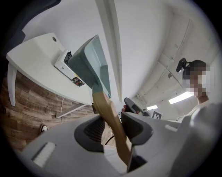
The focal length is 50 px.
Pixel column 136, row 55 is at a depth of 91.5 cm.
The depth at pixel column 95, row 82 is 8.5 cm.
Going straight from pixel column 147, row 79 to pixel column 99, row 60 covers 304.1 cm.
Along the camera's viewing axis, pixel column 141, row 75 is 173.4 cm out.
Between pixel column 119, row 93 and pixel column 99, row 60, the nearer to the camera turns out to be pixel column 99, row 60.
The picture puts pixel column 86, row 74 at a depth of 7.5 cm.
From the lens, pixel column 147, row 79 is about 245.8 cm away.
Measured point to point, pixel column 136, row 55 and pixel column 95, row 82 are 119.4 cm apart.
